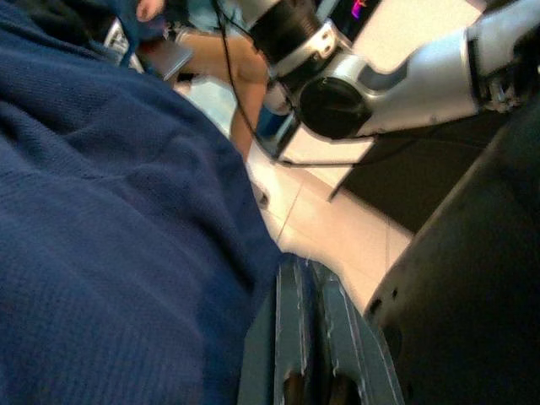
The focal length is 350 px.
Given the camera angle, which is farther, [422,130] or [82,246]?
[422,130]

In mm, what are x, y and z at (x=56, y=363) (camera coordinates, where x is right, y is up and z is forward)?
(-37, -29, 60)

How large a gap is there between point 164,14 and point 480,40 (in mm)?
652

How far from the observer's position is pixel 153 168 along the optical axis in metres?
0.111

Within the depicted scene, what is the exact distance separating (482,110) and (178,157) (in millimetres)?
252

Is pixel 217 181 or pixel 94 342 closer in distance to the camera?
pixel 94 342

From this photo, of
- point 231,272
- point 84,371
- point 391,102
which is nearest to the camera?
point 84,371

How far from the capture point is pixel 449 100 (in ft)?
0.884

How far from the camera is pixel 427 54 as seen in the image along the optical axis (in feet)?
0.887

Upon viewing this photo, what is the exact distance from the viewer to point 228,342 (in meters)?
0.085

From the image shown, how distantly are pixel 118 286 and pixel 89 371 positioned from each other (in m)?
0.019

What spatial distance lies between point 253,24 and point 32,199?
0.847 feet

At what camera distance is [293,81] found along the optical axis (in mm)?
307

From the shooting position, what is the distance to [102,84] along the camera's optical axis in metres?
0.127

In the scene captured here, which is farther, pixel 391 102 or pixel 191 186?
pixel 391 102

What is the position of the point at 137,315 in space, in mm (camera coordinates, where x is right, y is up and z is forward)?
(-28, -25, 73)

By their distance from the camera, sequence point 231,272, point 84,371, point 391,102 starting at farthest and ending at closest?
point 391,102
point 231,272
point 84,371

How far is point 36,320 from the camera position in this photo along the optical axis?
61 mm

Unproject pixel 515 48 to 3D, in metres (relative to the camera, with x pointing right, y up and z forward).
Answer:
(0.167, 0.103, 0.234)

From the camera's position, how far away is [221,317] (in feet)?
0.295

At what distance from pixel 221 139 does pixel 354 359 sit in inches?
4.32

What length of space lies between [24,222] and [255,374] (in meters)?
0.059

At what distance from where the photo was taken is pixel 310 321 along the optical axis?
76mm
